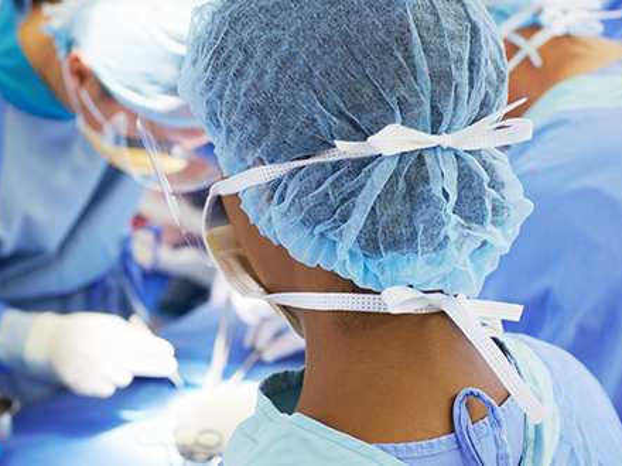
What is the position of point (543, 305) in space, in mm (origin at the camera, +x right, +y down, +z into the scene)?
(319, 100, 1187)

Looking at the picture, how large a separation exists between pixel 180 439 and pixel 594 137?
79 cm

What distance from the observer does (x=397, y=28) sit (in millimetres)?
713

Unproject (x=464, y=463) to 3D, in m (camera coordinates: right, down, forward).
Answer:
(0.14, 0.21, 0.76)

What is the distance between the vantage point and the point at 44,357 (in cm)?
168

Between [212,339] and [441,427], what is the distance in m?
1.03

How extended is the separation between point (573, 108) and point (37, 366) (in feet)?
3.75

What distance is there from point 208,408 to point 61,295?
2.36ft

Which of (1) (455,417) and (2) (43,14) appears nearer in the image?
(1) (455,417)

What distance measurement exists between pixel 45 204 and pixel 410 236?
1242mm

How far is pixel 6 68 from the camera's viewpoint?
1660 mm

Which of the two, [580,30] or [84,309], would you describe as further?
[84,309]

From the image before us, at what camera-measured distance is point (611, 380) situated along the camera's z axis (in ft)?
3.91

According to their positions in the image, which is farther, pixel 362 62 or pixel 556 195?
pixel 556 195

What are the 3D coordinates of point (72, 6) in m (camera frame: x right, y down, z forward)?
(-0.44, -0.42, 1.52)

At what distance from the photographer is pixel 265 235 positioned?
0.79 metres

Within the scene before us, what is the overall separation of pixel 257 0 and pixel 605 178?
63cm

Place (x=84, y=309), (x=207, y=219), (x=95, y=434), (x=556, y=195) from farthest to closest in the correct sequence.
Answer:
(x=84, y=309), (x=95, y=434), (x=556, y=195), (x=207, y=219)

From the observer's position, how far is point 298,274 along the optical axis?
2.68 ft

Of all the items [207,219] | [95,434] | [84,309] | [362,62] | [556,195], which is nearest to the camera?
[362,62]

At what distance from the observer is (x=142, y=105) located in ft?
4.23

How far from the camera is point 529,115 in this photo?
1.34 meters

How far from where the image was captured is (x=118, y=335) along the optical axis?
63.3 inches
